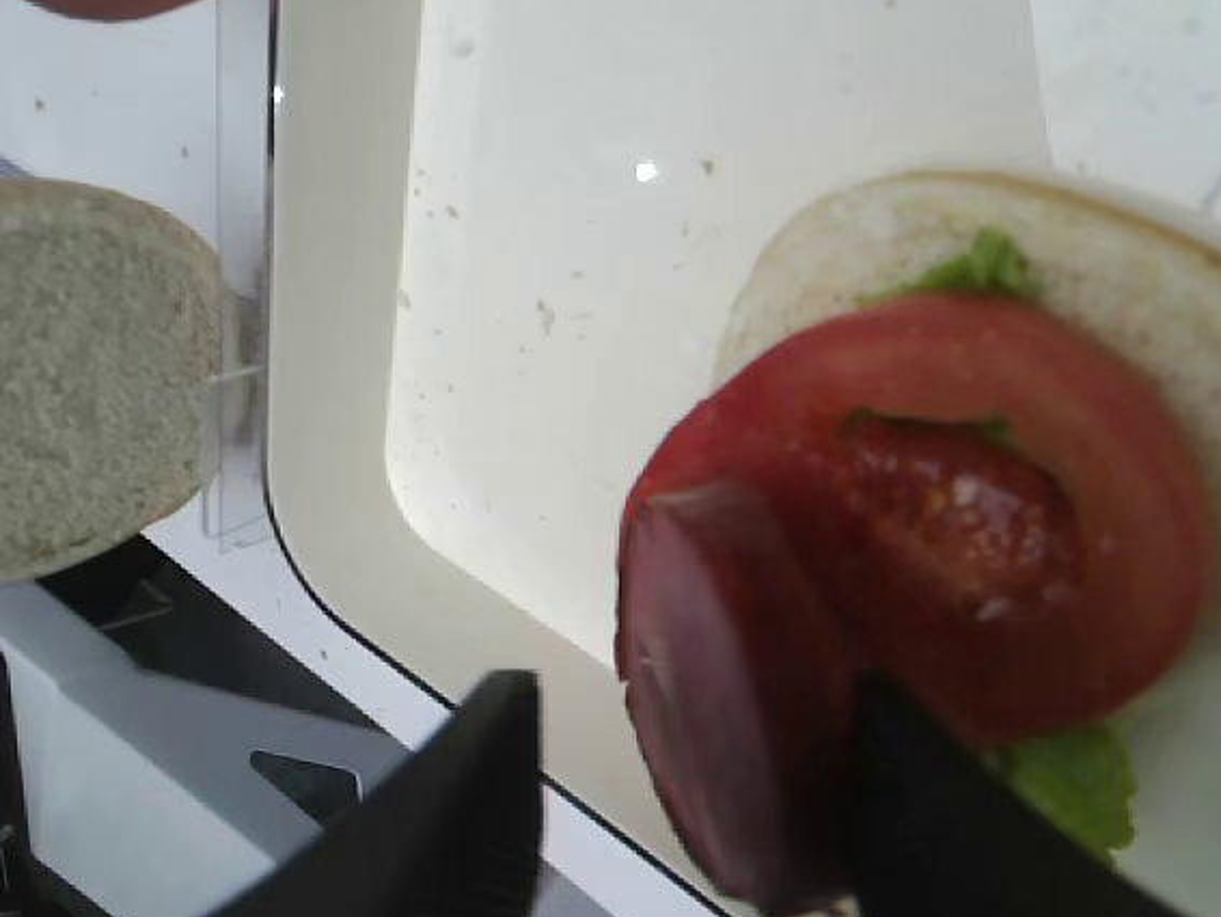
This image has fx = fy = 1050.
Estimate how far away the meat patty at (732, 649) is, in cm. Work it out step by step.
True span ~ 4.8 cm
Endpoints: (684, 489), (812, 911)
Apparent span = sqrt((812 - 684)**2 + (911 - 489)**2) = 441 px
Depth = focal length * true span / apparent span = 1050 * 4.8 / 441 = 11.4 cm
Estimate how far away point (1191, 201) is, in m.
0.130
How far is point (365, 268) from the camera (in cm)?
20.9
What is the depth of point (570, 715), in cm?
20.9
